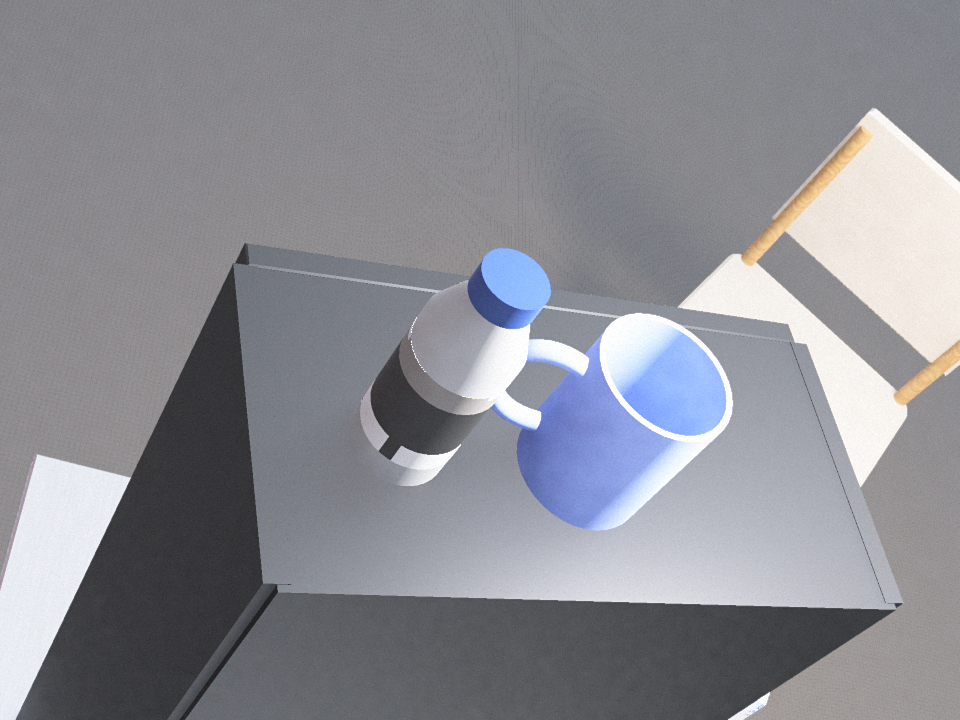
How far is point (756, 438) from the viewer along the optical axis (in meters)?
0.71

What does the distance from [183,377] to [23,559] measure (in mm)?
528

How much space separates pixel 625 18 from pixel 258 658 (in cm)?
330.8

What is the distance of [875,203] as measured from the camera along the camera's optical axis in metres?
2.30

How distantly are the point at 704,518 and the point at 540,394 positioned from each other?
0.334 ft

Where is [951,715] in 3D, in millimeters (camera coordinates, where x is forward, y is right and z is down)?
(2705, 960, 724)

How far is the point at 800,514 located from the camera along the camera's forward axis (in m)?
0.69

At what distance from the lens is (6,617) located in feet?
3.58

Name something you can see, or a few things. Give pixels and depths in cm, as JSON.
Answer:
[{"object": "mug", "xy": [598, 432], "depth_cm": 57.6}]

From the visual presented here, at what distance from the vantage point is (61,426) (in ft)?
7.23

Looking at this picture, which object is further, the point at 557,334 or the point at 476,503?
the point at 557,334

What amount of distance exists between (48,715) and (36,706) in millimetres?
52

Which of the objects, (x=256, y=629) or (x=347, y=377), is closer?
(x=256, y=629)

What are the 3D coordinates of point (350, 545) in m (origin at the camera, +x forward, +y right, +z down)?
(0.560, -0.055, 0.078)

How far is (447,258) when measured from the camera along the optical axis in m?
2.83

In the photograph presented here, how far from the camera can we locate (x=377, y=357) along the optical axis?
0.62 m

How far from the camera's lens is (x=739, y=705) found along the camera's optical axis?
77.1cm
